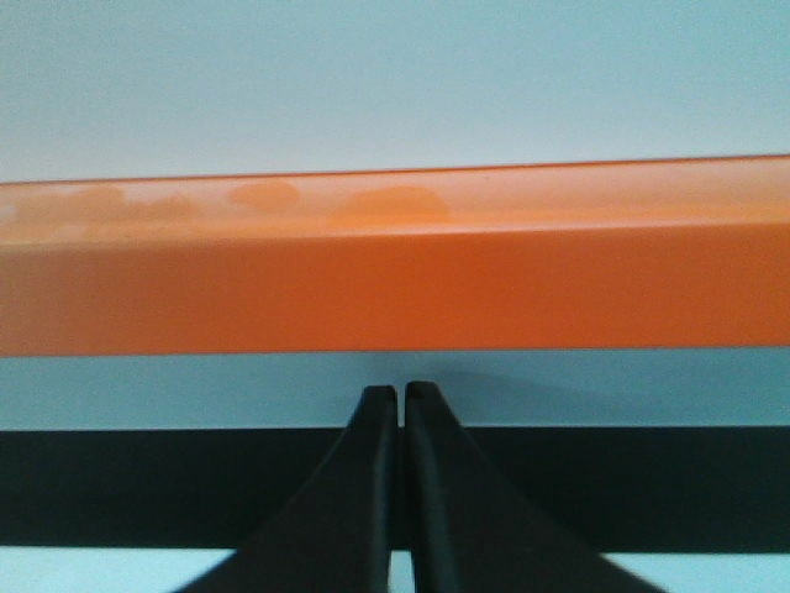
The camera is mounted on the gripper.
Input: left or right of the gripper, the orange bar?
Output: right
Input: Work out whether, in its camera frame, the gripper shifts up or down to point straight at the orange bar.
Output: up
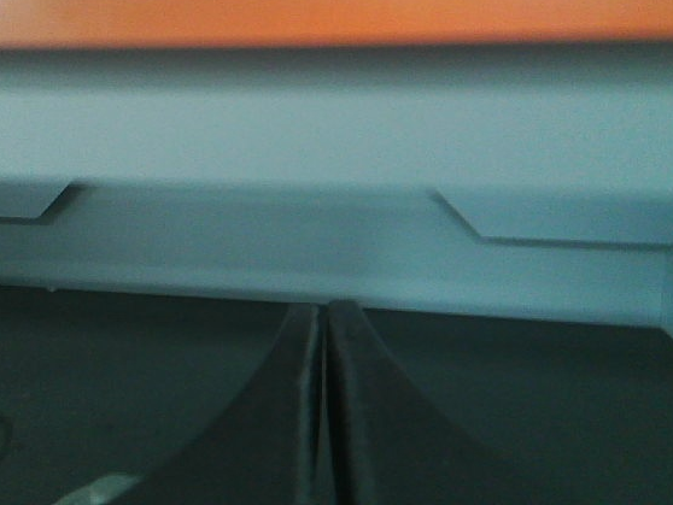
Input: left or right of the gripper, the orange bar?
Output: right
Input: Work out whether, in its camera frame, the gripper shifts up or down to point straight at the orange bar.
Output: up
